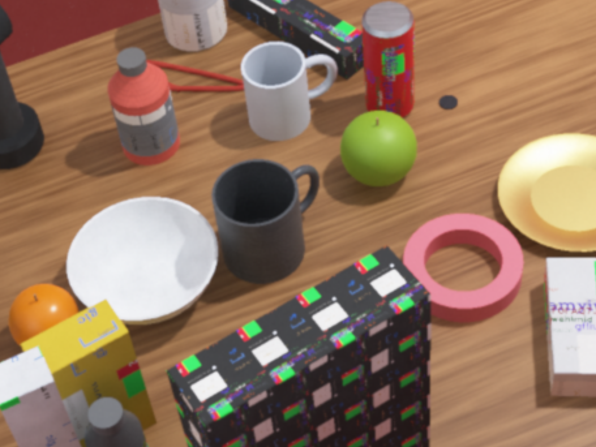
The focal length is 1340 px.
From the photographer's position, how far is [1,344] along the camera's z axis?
132.9cm

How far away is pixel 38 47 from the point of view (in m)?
2.65

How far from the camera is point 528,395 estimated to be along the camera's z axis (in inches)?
49.31

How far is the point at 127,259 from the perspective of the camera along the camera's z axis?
1376mm

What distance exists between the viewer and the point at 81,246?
1.35m

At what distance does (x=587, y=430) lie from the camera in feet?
4.02

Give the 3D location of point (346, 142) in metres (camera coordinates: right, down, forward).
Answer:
(0.049, -0.083, 1.384)

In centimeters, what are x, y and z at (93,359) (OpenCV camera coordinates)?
(-17.5, 11.6, 113.5)

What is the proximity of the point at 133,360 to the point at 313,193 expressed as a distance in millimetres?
298

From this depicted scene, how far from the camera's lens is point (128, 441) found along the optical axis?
3.753ft

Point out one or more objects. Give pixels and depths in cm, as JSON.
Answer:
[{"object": "mug", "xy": [256, 203], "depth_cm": 138.0}, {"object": "bottle", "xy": [142, 110], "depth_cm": 139.2}]

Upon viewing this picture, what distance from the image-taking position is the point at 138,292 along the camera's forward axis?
1.35m
